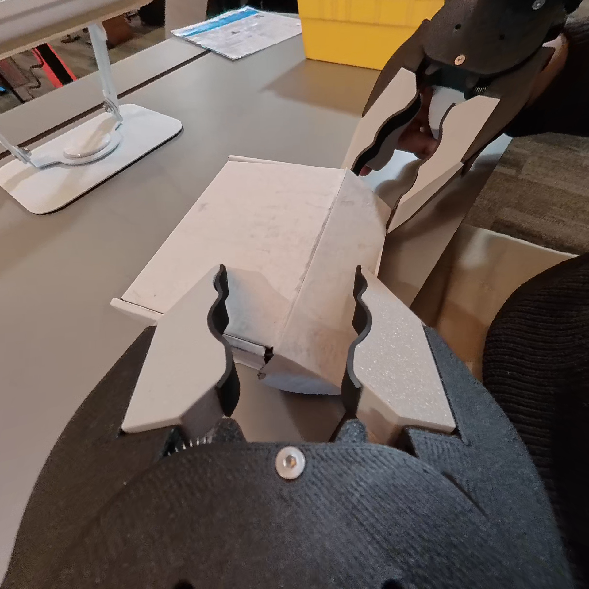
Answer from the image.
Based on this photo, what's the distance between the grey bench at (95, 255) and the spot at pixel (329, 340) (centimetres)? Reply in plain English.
The segment joining the grey bench at (95, 255) and the spot at pixel (329, 340) has a length of 25 cm.
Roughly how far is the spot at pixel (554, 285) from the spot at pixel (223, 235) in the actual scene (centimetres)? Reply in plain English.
The segment joining the spot at pixel (554, 285) and the spot at pixel (223, 235) has a length of 27 cm.
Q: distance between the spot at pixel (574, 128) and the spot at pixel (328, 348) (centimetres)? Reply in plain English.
The straight-line distance between the spot at pixel (574, 128) and the spot at pixel (328, 348) is 32 cm.
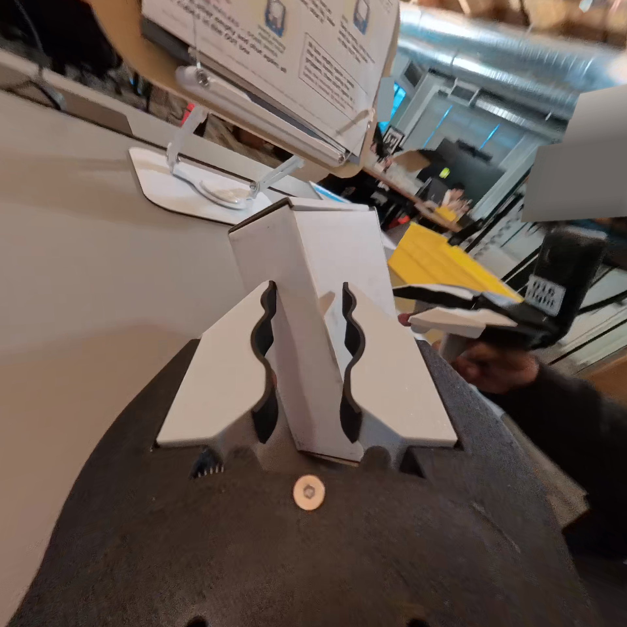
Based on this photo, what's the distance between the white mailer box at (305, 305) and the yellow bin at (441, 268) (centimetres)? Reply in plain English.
The segment joining the white mailer box at (305, 305) and the yellow bin at (441, 268) has a length of 47 cm.
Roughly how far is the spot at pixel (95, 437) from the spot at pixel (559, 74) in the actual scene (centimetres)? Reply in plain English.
The segment joining the spot at pixel (95, 437) and the spot at pixel (559, 74) has a length of 592 cm.
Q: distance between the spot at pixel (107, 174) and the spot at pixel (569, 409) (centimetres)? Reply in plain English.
The straight-line distance between the spot at pixel (107, 174) and the spot at pixel (569, 409) is 61 cm.
